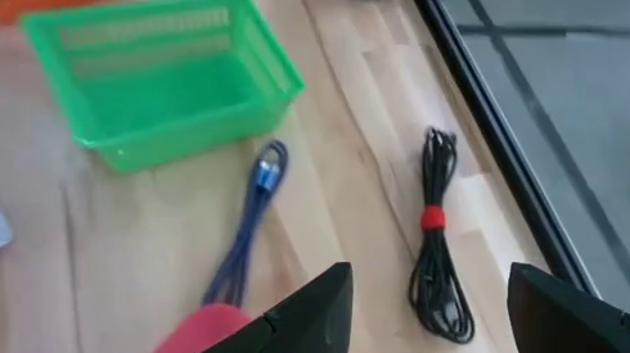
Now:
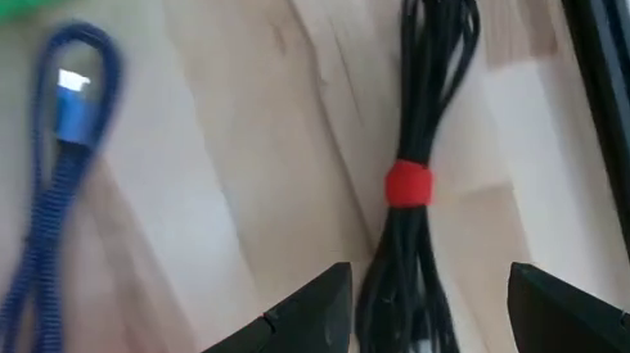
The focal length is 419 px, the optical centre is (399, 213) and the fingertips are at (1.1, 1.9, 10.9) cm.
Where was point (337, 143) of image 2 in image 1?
[391, 206]
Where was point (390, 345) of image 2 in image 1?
[432, 306]
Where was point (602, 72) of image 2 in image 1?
[516, 179]
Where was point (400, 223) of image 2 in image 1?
[432, 235]
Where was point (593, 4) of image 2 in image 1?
[506, 149]
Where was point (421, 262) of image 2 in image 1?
[444, 258]
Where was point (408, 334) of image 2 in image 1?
[442, 300]
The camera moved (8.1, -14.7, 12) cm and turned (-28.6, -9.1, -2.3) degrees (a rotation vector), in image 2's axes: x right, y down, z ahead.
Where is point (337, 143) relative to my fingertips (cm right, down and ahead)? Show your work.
Same point in image 1: (391, 206)
Lens distortion: small
Without the rotation = (391, 206) rotated by (28.6, 9.1, 2.3) degrees = (468, -25)
Disparity in y = -25 - 143 = -168 px
Pixels from centre = -25 - 213 = -238 px
Depth = (focal length * move down - pixels from centre * move ahead) / disparity = (419 * (-14.7) - (-238) * 12) / (-168) = (-6159.3 - (-2856)) / (-168) = -3303.3 / (-168) = 19.7 cm
Right of the camera = (x - centre x) * depth / focal length = (337 - 399) * 19.7 / 419 = -2.9 cm
Down from the camera = (y - centre y) * depth / focal length = (143 - 213) * 19.7 / 419 = -3.3 cm
Offset = (right, down, depth) - fingertips = (-2.9, -3.3, 19.7) - (1.1, 1.9, 10.9) = (-4.0, -5.2, 8.8) cm
Between the fingers? no
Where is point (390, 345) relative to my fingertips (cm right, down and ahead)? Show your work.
Same point in image 1: (432, 306)
Lens distortion: small
Without the rotation = (432, 306) rotated by (28.6, 9.1, 2.3) degrees = (503, 94)
Disparity in y = 94 - 345 = -251 px
Pixels from centre = 94 - 213 = -119 px
Depth = (focal length * move down - pixels from centre * move ahead) / disparity = (419 * (-14.7) - (-119) * 12) / (-251) = (-6159.3 - (-1428)) / (-251) = -4731.3 / (-251) = 18.8 cm
Right of the camera = (x - centre x) * depth / focal length = (390 - 399) * 18.8 / 419 = -0.4 cm
Down from the camera = (y - centre y) * depth / focal length = (345 - 213) * 18.8 / 419 = 5.9 cm
Offset = (right, down, depth) - fingertips = (-0.4, 5.9, 18.8) - (1.1, 1.9, 10.9) = (-1.5, 4.0, 7.9) cm
Between the fingers? no
